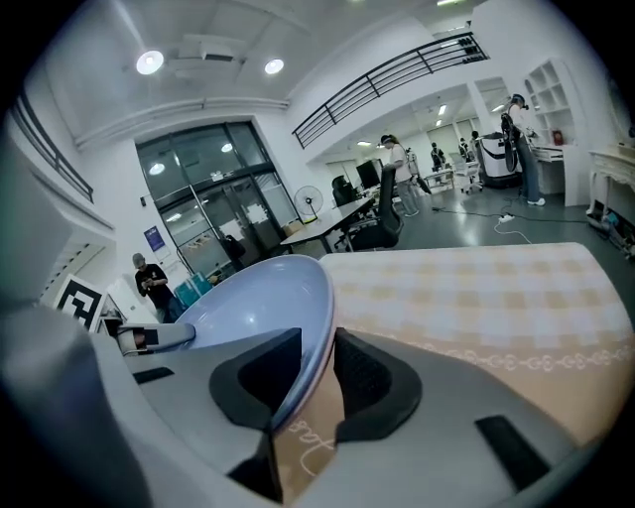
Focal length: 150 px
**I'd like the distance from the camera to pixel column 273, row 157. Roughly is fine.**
402 cm

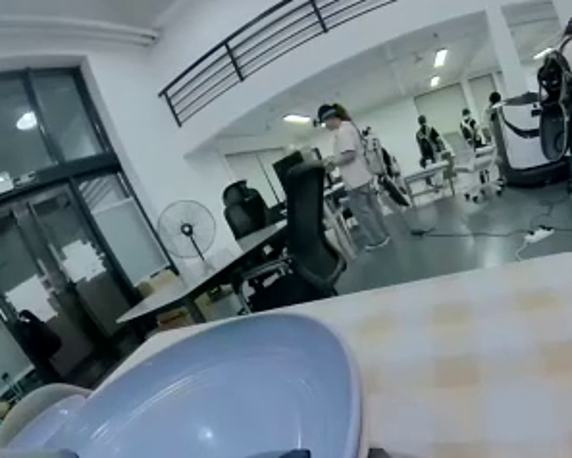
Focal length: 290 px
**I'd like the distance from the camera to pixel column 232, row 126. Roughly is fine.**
505 cm

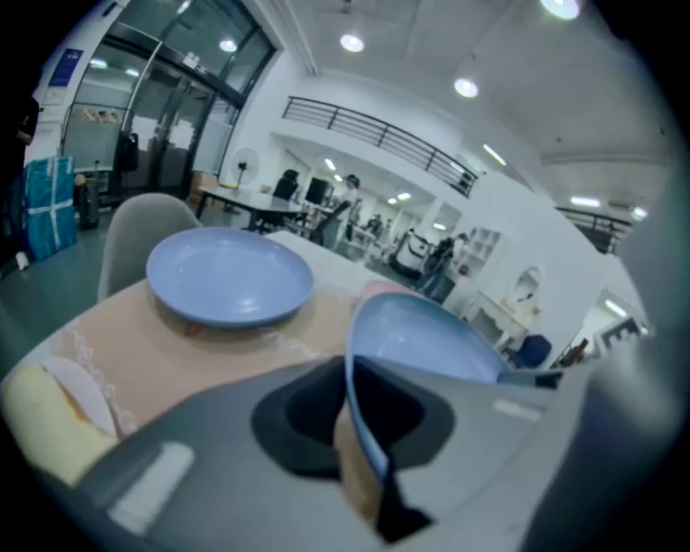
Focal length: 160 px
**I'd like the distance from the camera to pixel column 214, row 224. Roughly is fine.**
218 cm

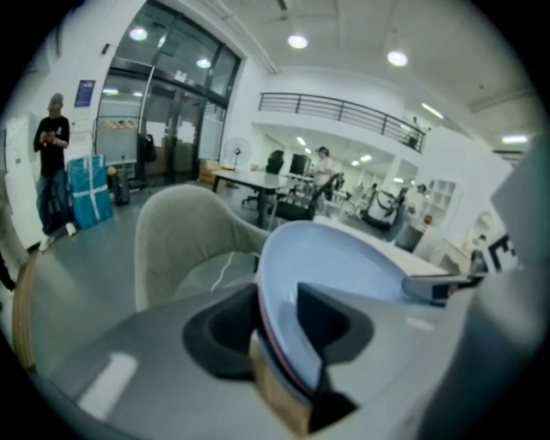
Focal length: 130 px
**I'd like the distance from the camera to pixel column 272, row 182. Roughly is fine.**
118 cm

